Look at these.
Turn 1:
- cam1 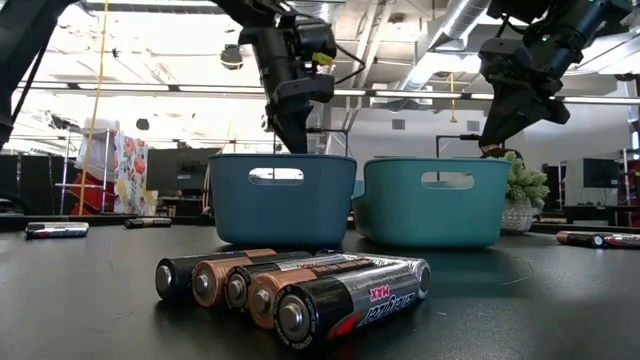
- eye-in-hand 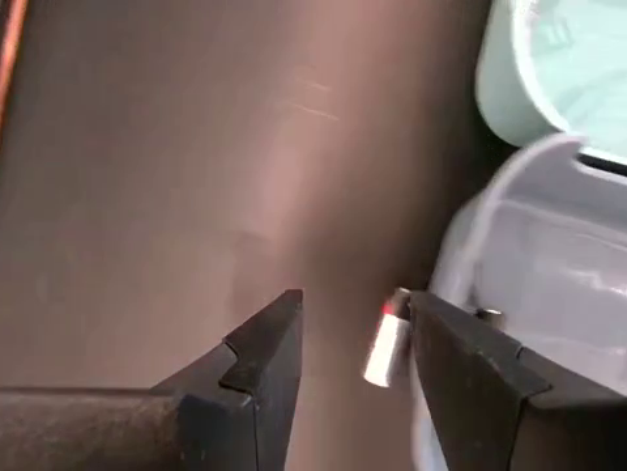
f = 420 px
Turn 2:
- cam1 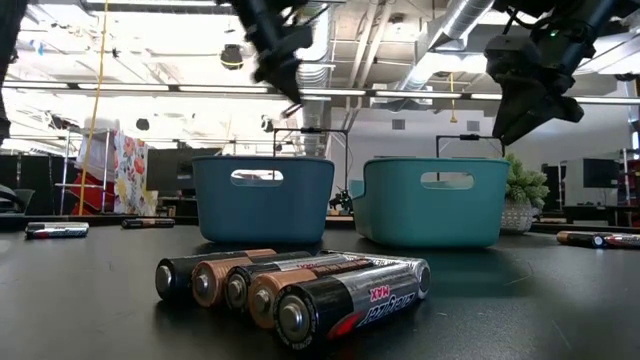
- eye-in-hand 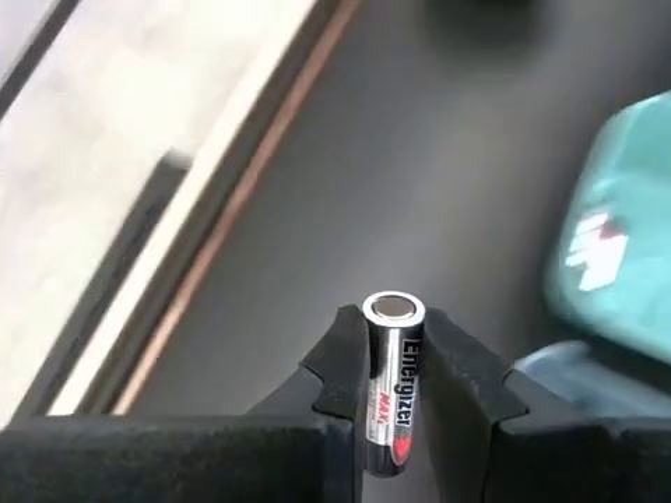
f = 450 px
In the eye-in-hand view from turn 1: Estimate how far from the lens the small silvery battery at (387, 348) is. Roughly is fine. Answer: 22cm
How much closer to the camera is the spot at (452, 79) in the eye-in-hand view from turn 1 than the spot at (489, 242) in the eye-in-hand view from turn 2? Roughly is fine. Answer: 11cm
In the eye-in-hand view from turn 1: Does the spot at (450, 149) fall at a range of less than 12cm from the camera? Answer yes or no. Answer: No
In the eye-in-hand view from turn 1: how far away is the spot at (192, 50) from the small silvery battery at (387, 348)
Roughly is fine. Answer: 19cm
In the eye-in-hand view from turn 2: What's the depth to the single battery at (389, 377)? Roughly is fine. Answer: 10cm
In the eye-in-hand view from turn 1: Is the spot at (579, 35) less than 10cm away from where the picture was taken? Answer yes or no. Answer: No
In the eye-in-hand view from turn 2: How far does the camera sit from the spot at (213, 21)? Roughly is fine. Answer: 149cm
